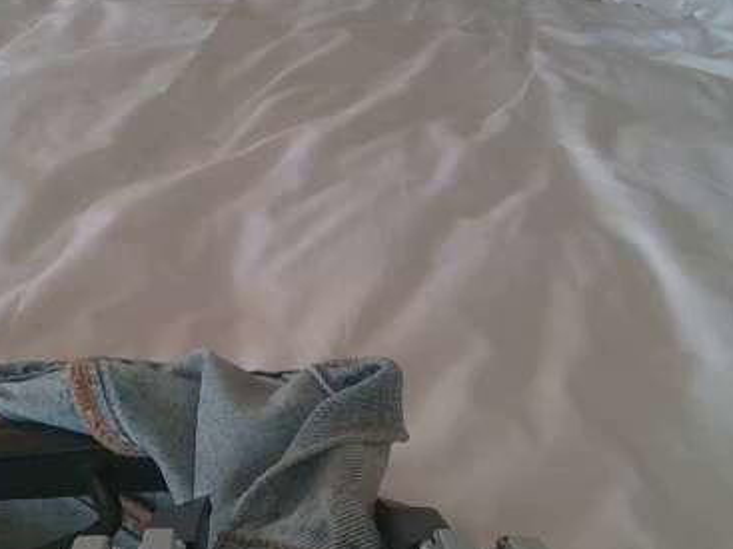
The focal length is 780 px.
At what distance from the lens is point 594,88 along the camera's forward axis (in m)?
0.87

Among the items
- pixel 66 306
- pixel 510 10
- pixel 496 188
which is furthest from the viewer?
pixel 510 10

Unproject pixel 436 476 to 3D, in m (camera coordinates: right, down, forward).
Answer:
(0.030, 0.088, 0.342)

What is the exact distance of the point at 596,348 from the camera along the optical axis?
432 mm

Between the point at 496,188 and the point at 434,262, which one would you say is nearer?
the point at 434,262

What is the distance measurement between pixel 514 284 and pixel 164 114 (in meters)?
0.34

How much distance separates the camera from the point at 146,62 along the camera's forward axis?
761 millimetres

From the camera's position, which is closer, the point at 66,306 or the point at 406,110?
the point at 66,306

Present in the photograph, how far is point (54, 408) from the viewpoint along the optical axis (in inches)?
10.07

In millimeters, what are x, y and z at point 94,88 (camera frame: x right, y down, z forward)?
(-241, -166, 683)

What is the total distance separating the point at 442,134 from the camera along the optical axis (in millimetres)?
685

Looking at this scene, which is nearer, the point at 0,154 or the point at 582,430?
the point at 582,430

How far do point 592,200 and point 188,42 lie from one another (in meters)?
0.46

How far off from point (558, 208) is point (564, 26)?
684 millimetres

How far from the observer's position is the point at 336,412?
23.1cm

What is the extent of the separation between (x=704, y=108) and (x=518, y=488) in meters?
0.62

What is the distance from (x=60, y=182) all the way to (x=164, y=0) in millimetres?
596

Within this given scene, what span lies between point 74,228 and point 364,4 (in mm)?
727

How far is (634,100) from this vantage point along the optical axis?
2.763 feet

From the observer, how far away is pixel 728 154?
68.3cm

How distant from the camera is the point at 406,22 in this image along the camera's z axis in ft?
3.44

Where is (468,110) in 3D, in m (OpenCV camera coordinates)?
(0.092, -0.150, 0.757)

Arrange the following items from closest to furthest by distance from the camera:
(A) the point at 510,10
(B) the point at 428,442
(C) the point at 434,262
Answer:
(B) the point at 428,442, (C) the point at 434,262, (A) the point at 510,10
